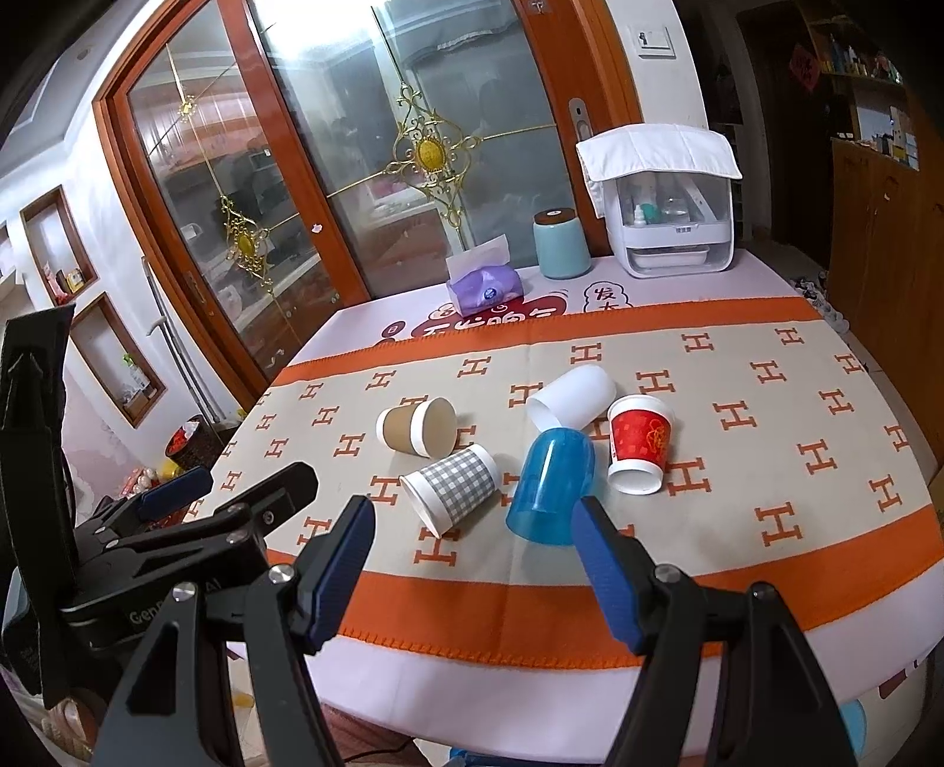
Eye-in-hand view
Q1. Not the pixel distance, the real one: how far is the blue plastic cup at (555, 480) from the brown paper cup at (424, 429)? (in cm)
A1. My estimate is 16.3 cm.

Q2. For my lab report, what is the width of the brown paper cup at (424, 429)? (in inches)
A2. It measures about 2.5 in.

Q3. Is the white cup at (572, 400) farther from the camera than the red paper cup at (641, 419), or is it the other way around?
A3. I think the white cup.

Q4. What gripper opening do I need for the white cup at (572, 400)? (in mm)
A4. Around 62 mm across.

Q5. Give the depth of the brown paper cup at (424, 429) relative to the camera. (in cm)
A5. Around 40.4 cm.

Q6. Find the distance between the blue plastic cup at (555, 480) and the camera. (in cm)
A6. Somewhere near 31.0 cm.

